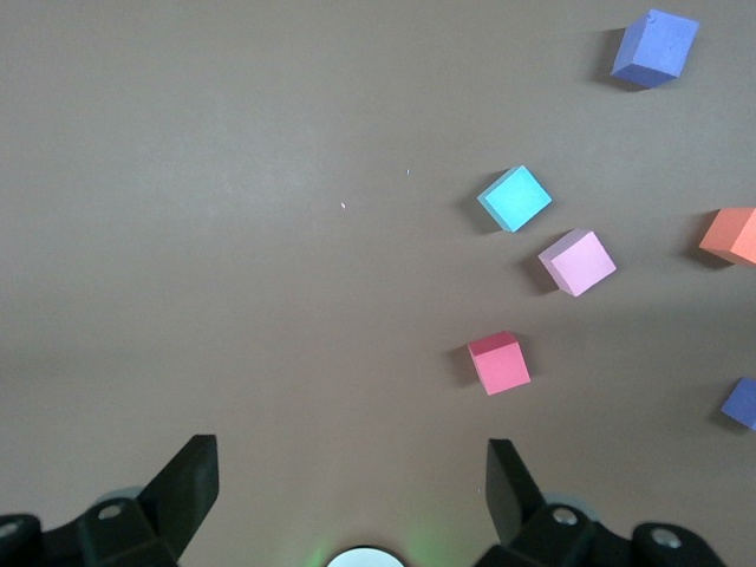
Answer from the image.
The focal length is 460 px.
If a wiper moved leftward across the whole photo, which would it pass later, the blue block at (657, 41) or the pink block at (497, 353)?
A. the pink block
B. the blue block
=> A.
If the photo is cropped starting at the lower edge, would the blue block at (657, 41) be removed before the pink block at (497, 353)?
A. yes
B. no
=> B.
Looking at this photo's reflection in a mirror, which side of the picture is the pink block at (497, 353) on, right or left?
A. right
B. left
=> B.
